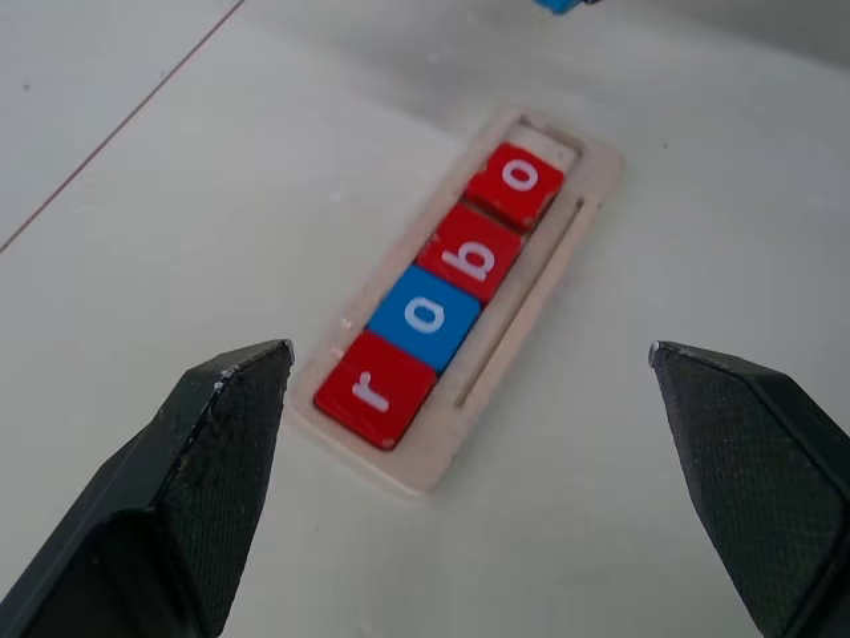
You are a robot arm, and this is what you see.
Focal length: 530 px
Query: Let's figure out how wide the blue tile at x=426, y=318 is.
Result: 3.1cm
